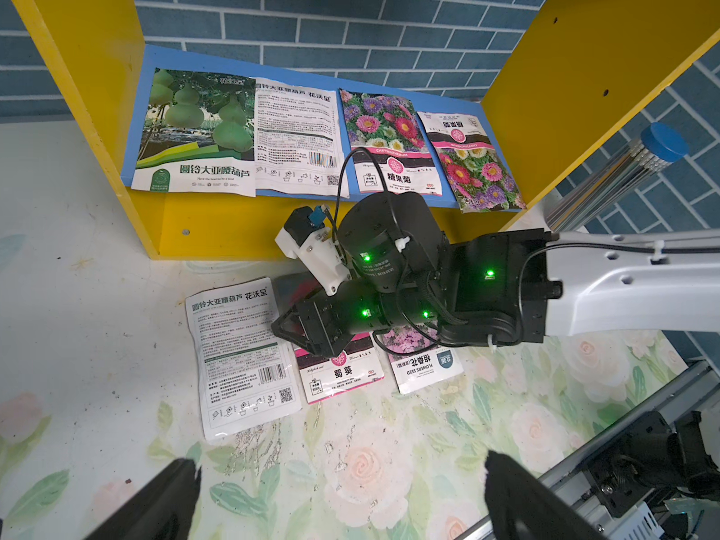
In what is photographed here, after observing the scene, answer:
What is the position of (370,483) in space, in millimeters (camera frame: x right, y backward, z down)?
(11, -352, 242)

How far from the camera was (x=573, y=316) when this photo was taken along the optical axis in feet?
0.695

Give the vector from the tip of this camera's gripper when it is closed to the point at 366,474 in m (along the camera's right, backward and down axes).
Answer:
(0.013, -0.263, 0.177)

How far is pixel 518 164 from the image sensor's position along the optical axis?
18.13 inches

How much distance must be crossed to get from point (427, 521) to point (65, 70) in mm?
524

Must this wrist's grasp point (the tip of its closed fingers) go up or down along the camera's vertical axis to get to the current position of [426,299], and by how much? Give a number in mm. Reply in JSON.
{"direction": "up", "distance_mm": 33}

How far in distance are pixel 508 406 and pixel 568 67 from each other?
0.424m

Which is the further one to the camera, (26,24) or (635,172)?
(635,172)

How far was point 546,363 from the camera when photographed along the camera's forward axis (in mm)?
514

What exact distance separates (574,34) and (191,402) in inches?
23.86

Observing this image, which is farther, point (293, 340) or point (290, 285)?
point (290, 285)

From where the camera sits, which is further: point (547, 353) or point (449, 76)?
point (449, 76)

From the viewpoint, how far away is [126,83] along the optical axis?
0.297 meters

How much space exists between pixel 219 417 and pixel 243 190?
0.791ft

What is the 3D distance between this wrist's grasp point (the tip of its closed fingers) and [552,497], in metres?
0.056

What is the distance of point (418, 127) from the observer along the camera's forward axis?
17.65 inches

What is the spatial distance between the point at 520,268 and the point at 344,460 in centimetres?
28.4

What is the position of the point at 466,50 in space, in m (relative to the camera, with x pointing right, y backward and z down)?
(0.236, -0.732, -0.460)

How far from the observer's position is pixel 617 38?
1.153 feet

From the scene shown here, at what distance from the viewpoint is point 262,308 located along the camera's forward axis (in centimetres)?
40.4

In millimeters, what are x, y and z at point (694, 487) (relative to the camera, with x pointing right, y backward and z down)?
(418, -393, 255)

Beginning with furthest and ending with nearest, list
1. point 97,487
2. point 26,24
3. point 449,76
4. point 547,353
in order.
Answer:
point 449,76
point 547,353
point 97,487
point 26,24

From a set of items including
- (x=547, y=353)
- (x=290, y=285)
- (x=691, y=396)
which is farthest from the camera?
(x=691, y=396)

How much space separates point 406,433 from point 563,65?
47.4cm

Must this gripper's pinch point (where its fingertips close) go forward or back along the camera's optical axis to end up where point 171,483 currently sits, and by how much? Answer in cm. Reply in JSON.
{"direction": "back", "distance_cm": 1.9}

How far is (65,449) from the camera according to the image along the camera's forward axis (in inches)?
10.92

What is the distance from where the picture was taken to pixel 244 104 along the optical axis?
357 millimetres
